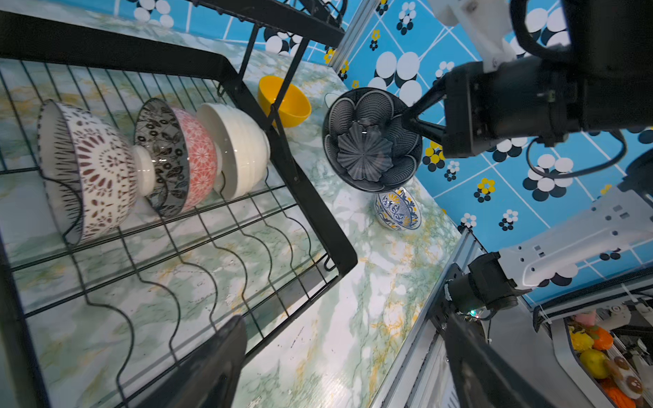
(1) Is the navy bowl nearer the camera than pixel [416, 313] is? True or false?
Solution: True.
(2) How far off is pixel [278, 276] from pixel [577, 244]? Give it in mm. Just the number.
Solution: 419
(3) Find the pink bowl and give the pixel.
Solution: [197, 160]
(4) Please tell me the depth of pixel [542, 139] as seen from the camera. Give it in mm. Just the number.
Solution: 166
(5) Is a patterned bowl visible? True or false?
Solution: True.
